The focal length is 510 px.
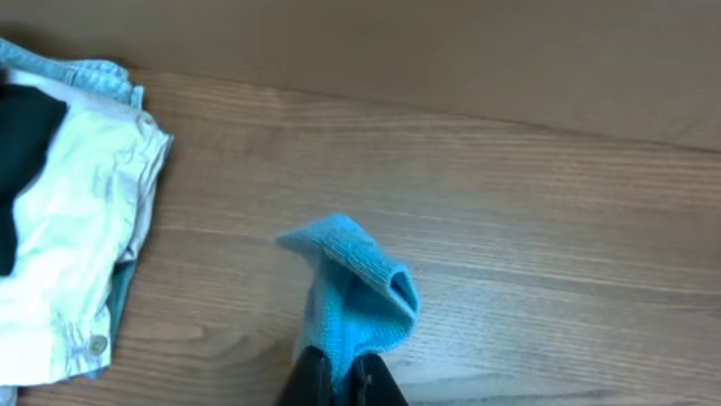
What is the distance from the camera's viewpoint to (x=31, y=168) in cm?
38.6

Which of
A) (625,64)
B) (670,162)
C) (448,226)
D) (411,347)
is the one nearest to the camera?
(625,64)

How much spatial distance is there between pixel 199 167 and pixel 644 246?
0.450 metres

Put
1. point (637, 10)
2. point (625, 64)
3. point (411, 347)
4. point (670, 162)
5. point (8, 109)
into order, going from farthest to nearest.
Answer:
point (670, 162), point (411, 347), point (625, 64), point (8, 109), point (637, 10)

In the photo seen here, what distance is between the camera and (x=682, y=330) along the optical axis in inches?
18.88

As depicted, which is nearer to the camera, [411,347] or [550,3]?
[550,3]

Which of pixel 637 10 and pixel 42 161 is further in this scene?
pixel 42 161

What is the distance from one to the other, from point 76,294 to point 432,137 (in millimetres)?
356

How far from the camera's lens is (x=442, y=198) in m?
0.508

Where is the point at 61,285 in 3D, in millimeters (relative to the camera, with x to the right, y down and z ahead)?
(-225, 62, 374)

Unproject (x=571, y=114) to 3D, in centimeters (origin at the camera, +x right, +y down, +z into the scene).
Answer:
(20.9, -8.8, 50.3)

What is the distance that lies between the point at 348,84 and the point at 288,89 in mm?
72

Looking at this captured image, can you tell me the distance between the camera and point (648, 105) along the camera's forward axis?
46.8 cm

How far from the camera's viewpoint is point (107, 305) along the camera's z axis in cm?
41.7

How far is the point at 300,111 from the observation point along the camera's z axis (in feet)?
1.738

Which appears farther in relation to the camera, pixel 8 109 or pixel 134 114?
pixel 134 114

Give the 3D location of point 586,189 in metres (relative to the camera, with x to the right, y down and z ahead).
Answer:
(0.232, -0.014, 0.521)

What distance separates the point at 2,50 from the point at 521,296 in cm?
54.6

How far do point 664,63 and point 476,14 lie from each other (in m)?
0.160

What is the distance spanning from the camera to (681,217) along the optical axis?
0.518 metres

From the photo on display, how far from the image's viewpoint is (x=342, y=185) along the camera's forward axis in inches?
19.92

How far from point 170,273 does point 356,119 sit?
24.0 centimetres

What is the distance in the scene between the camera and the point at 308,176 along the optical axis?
50.7cm
